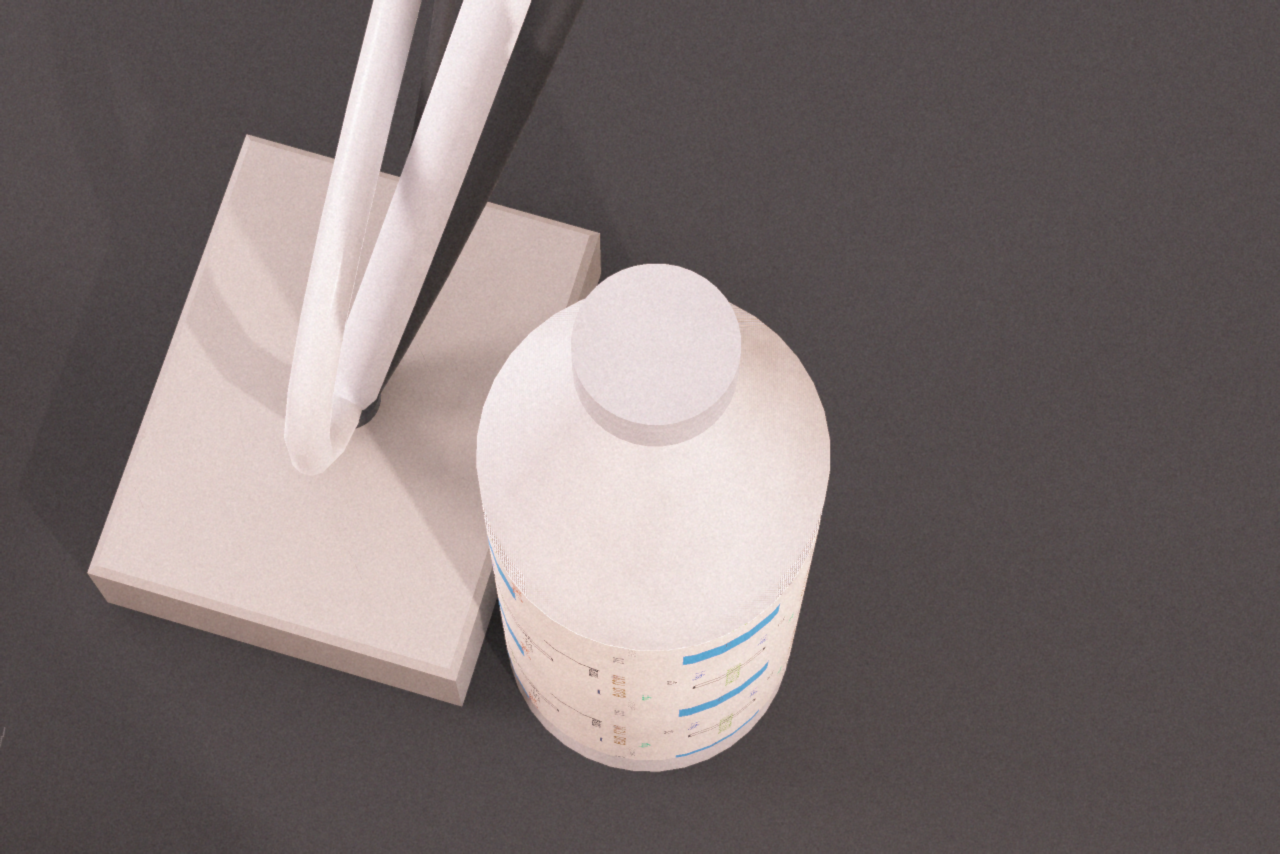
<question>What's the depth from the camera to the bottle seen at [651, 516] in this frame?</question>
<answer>Depth: 0.56 m.</answer>
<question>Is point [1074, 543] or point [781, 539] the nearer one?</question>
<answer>Point [781, 539] is in front.</answer>
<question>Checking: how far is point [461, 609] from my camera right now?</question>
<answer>I'd say 0.70 m.</answer>
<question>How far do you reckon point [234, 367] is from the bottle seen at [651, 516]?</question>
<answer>I'd say 0.20 m.</answer>
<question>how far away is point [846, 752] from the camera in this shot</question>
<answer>0.73 m or so.</answer>
